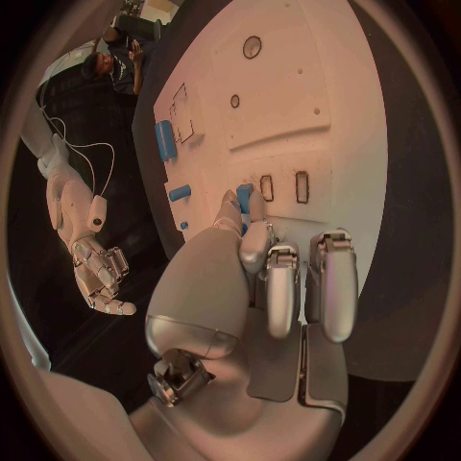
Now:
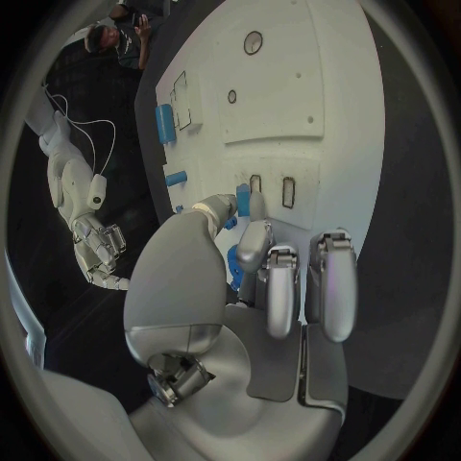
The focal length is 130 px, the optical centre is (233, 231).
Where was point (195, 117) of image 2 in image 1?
[197, 128]
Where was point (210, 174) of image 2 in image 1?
[216, 184]
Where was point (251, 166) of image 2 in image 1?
[260, 167]
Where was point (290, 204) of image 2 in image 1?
[304, 199]
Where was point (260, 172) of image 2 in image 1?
[270, 171]
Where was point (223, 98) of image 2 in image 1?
[225, 104]
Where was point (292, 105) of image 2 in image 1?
[297, 99]
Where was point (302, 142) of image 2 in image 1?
[310, 135]
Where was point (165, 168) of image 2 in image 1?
[167, 186]
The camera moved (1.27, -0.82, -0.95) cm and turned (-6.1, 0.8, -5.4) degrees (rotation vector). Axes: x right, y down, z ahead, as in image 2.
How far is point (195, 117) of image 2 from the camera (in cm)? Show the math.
In image 1: (197, 128)
Lens distortion: too large to triangulate
Estimated depth ≈ 15.1 cm
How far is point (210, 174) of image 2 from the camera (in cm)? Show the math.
In image 1: (216, 184)
Lens distortion: too large to triangulate
Estimated depth ≈ 19.1 cm
